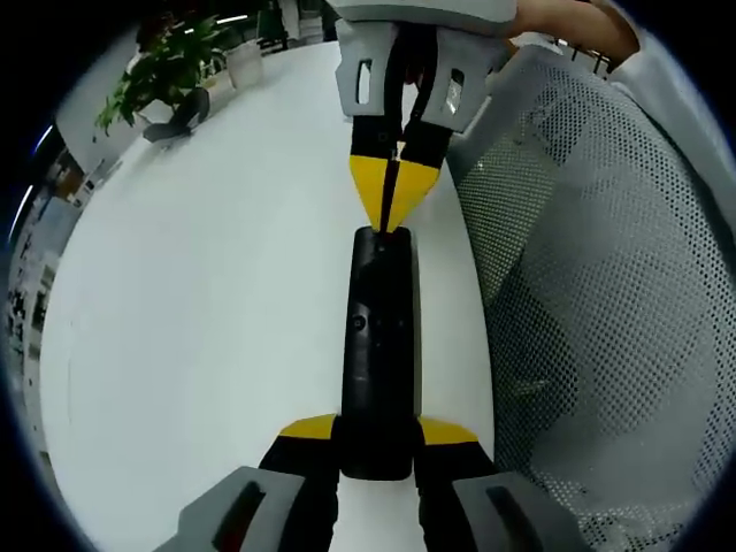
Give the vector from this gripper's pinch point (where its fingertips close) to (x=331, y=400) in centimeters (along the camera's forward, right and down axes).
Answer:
(1.1, -2.7, 1.4)

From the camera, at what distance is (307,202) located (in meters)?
0.195

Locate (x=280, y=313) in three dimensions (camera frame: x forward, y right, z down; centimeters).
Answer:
(15.7, -6.9, 1.3)

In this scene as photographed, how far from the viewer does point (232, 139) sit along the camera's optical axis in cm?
25.9

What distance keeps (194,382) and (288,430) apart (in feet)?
0.378

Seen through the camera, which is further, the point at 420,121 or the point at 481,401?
the point at 481,401

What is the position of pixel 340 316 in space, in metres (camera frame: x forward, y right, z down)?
(0.156, -0.025, 0.015)

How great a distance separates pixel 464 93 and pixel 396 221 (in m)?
0.090

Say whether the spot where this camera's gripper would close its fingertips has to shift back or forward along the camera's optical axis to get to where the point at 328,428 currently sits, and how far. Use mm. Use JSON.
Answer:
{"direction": "back", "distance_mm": 34}

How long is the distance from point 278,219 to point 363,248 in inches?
3.63

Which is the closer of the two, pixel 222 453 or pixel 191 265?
pixel 222 453

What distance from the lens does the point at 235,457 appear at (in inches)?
4.60

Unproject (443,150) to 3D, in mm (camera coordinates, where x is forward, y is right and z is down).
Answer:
(114, 35, -79)

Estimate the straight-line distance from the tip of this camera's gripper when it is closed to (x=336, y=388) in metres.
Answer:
0.029

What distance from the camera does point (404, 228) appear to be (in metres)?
0.167

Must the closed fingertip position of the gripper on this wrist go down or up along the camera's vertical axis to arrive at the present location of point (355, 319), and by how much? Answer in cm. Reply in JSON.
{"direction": "up", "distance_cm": 3.7}

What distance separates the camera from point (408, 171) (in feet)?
0.407

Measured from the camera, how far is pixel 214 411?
0.129 metres

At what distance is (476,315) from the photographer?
0.512 ft

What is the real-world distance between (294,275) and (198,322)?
92mm

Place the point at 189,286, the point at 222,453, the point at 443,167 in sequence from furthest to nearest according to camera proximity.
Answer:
the point at 443,167 → the point at 189,286 → the point at 222,453

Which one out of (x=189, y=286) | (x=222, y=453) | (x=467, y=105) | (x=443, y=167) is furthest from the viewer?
(x=443, y=167)

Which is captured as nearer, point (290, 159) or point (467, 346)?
point (467, 346)

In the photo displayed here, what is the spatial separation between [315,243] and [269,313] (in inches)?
2.47

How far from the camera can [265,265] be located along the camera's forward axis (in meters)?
0.172

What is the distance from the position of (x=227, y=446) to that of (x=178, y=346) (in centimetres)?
9.0

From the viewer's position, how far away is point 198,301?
161mm
